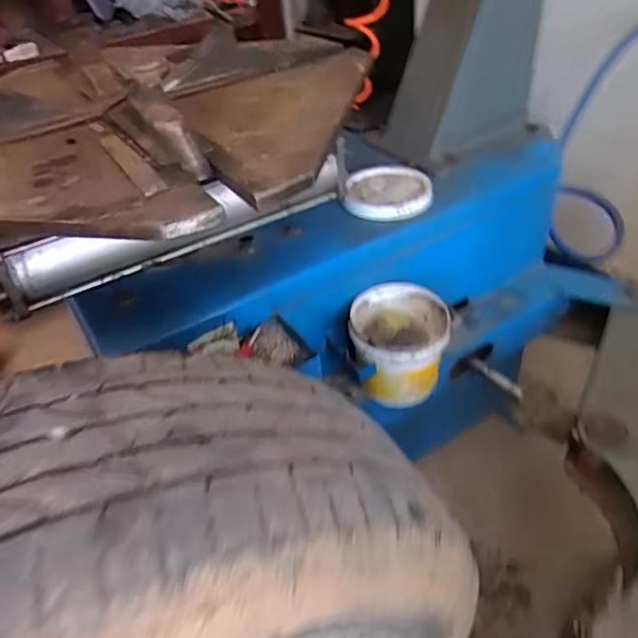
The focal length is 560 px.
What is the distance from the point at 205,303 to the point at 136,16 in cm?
114.8

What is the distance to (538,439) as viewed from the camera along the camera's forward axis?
3.150 feet

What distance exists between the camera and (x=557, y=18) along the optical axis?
1176mm

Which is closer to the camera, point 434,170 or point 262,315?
point 262,315

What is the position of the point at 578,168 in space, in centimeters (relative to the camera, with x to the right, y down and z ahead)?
(57.8, -33.5, 125.9)

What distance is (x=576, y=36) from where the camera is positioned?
1.216 m

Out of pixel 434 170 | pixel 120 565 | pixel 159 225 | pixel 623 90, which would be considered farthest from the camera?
pixel 623 90

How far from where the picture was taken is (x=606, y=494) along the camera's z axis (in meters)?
0.721

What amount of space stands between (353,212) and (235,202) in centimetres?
20.8

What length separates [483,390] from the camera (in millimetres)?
996

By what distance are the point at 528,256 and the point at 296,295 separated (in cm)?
41.8

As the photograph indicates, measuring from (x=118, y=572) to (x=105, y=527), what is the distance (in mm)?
23

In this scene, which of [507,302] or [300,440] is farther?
[507,302]

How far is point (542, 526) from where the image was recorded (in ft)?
2.993

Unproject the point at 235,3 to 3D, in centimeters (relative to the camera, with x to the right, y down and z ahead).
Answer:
(-21.2, -79.7, 143.1)

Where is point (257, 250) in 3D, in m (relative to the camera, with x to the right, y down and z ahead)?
(-0.079, -0.087, 0.709)

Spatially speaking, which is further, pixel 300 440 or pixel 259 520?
pixel 300 440

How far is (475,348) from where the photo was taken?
82.0cm

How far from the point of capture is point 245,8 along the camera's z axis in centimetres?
145.1

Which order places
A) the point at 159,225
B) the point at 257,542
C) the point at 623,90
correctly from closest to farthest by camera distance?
1. the point at 257,542
2. the point at 159,225
3. the point at 623,90

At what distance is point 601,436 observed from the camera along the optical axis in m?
0.685

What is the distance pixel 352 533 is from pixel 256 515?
0.064 metres

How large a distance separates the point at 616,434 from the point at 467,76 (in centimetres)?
100.9
